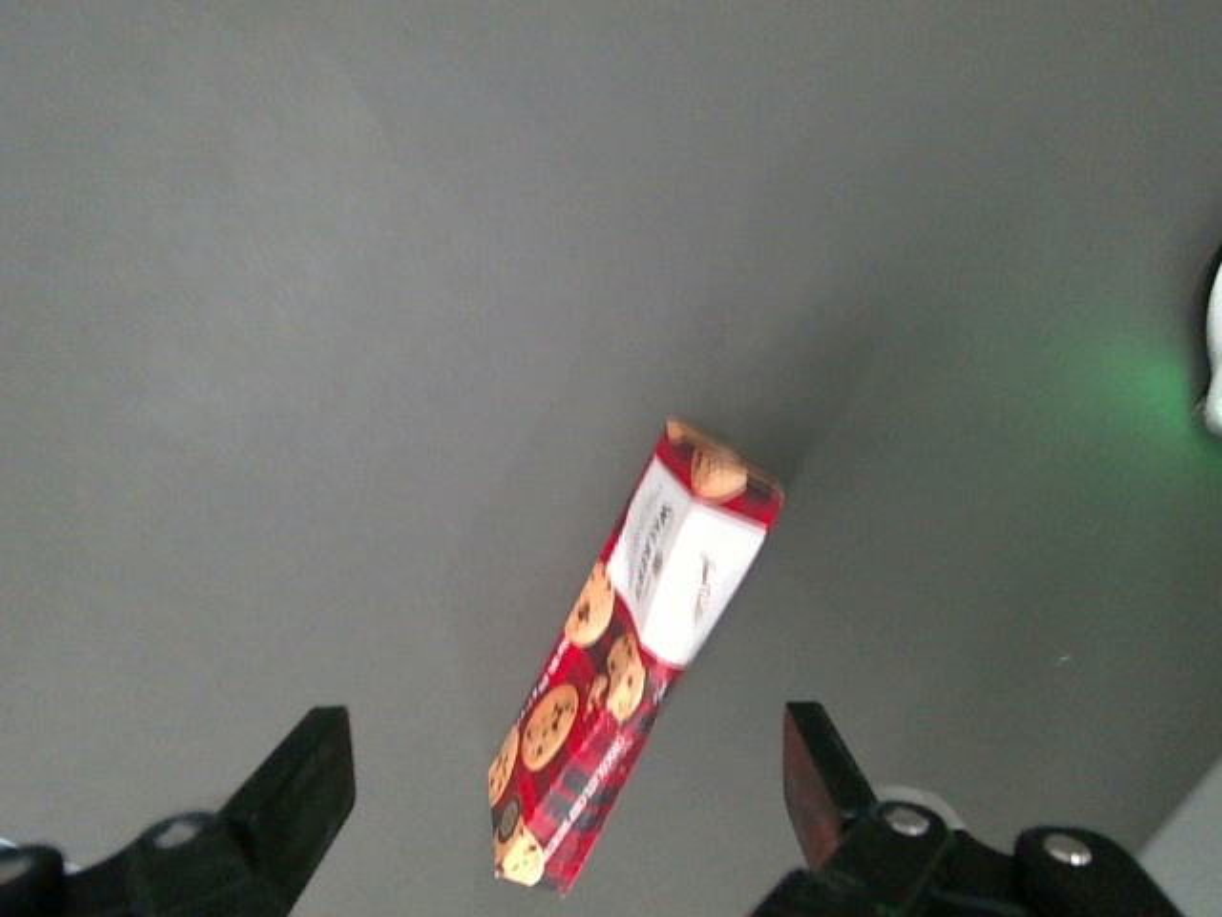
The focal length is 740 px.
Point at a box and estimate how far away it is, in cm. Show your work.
Position in the image: (680, 549)
Opposite edges: (510, 877), (730, 453)
Size in the image = √((730 - 510)² + (877 - 453)²) = 478 px
Actual size ≈ 23.6 cm
Depth = focal length × actual size / size in the image = 740 × 23.6 / 478 = 36.5 cm
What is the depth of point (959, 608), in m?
0.468
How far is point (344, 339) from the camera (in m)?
0.379
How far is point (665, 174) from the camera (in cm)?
38.0
